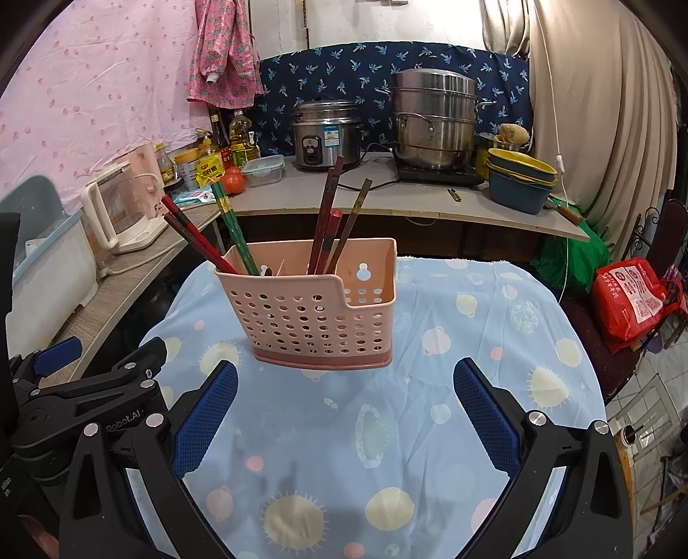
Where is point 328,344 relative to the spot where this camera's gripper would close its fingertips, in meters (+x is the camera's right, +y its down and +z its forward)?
(-0.021, 0.027, 0.173)

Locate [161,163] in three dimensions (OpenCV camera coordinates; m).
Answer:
(-0.694, -0.473, 0.744)

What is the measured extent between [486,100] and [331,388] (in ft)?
3.85

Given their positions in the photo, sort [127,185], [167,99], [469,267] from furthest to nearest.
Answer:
[167,99], [127,185], [469,267]

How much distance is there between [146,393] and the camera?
0.260ft

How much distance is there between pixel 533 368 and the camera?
0.28 metres

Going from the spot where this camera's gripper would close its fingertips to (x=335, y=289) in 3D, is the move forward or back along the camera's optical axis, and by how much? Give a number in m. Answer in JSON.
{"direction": "forward", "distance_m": 0.114}

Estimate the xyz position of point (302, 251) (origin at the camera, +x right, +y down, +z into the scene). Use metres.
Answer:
(-0.049, -0.042, 0.295)

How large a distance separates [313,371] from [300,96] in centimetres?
113.6

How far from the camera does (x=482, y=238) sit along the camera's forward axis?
75.4 centimetres

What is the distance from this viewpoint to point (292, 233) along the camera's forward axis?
0.84 metres

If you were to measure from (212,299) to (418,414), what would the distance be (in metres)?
0.38

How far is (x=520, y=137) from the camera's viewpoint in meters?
0.66

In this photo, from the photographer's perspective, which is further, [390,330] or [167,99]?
[167,99]

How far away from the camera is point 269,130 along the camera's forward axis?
1.08 m

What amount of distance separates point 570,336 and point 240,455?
483 millimetres

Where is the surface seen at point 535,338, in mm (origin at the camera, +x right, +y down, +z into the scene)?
(279, 72, 314)

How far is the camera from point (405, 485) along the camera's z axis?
206mm

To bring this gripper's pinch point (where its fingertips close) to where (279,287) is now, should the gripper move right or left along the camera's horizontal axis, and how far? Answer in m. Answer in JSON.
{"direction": "left", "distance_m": 0.064}

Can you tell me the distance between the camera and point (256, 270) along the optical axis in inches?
12.03

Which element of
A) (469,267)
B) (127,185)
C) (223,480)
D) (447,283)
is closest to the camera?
(223,480)

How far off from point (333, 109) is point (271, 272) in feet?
2.38

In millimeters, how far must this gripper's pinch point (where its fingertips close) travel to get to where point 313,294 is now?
128

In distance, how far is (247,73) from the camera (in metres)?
0.78

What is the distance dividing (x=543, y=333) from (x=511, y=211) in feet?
1.48

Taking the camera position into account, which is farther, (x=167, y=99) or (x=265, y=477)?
(x=167, y=99)

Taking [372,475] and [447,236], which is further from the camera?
[447,236]
